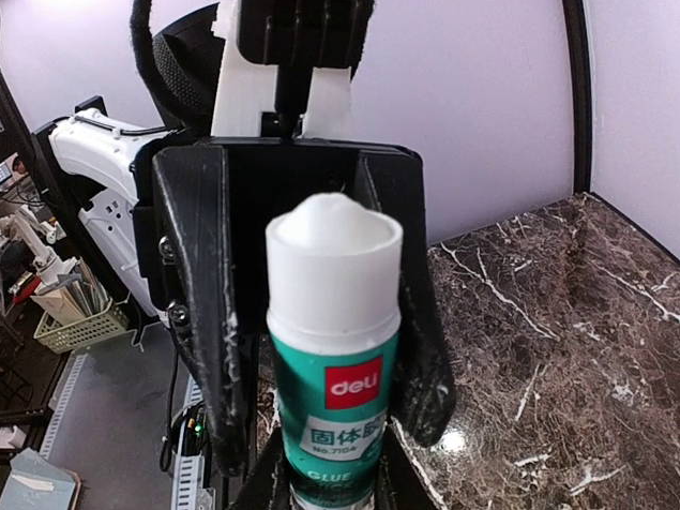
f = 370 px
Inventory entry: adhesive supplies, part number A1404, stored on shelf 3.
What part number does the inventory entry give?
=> A1404
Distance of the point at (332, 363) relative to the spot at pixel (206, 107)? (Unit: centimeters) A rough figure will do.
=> 14
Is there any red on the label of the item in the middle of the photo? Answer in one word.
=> Yes
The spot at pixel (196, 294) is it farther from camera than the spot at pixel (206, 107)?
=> no
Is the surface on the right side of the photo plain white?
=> No, it's brown and marbled.
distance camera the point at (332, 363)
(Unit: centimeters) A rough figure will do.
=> 5
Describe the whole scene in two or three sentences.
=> A glue stick with a white top and a green body stands upright between black gripper fingers in the middle of the view. Behind it are white robot arm parts, a brown marbled surface and pale walls. On the left, a basket of papers sits among other clutter.
